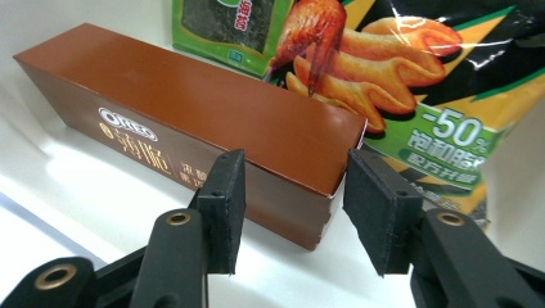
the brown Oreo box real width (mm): 67
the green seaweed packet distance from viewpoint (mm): 218
